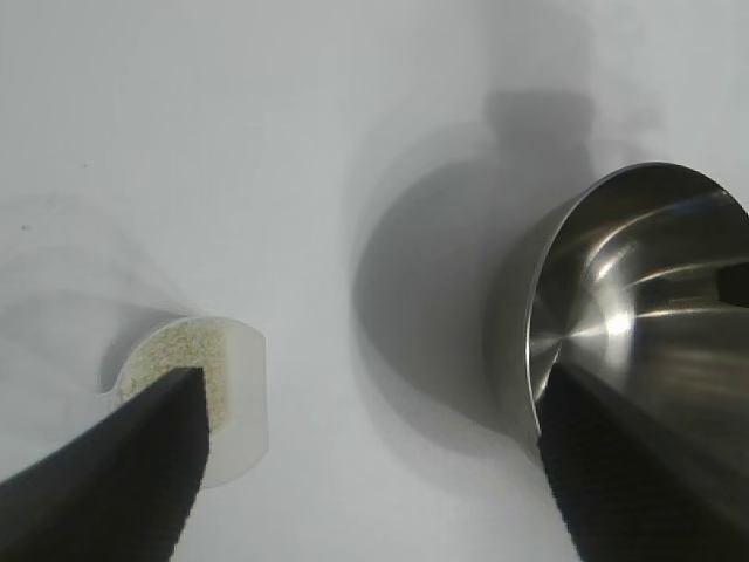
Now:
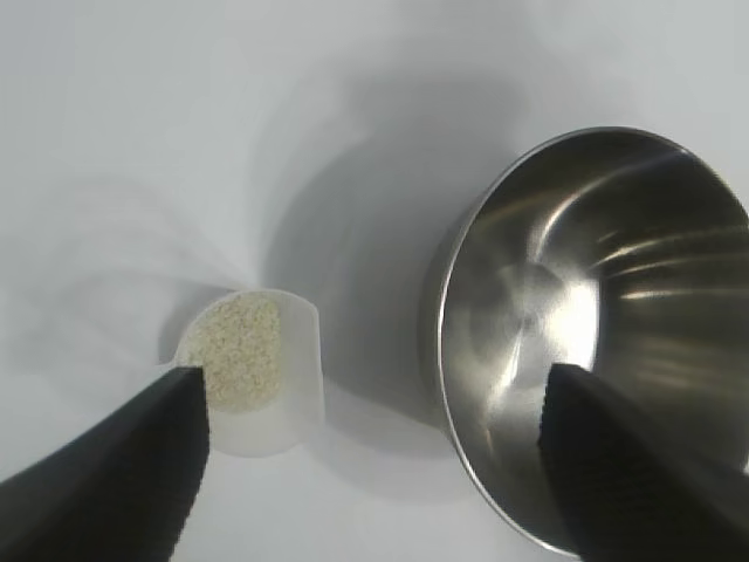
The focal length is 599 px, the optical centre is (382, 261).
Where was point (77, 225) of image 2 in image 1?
[18, 248]
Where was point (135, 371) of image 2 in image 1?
[74, 399]
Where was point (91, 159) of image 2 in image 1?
[35, 181]
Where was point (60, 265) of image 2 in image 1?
out of view
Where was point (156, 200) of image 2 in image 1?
[102, 224]
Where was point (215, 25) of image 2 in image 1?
[169, 50]
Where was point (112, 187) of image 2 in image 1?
[56, 210]
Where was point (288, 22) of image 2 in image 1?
[242, 51]
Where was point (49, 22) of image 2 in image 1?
out of view
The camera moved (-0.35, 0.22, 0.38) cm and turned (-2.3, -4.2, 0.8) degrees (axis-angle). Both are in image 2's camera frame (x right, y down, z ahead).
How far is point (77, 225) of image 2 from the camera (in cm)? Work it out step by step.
In image 1: (18, 248)
Lens distortion: small
Without the rotation = (18, 248) rotated by (2.3, 4.2, -0.8) degrees = (75, 229)
Parallax in y = 229 − 225 = 4 px, too small to triangulate
Estimated depth ≈ 31.2 cm
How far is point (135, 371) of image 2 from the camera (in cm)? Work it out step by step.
In image 1: (74, 399)
Lens distortion: small
Without the rotation = (74, 399) rotated by (2.3, 4.2, -0.8) degrees = (132, 374)
Parallax in x = 132 − 135 = -3 px, too small to triangulate
Estimated depth ≈ 32.4 cm
